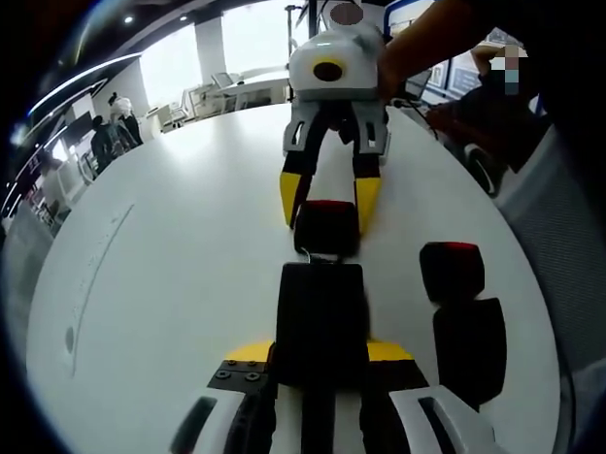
| distance camera to the spot at (250, 213) | 20.7cm |
| closer to camera (the spot at (398, 291) vs the spot at (282, 247)) | the spot at (398, 291) |
| the spot at (270, 205) depth (from camera) | 21.3cm |
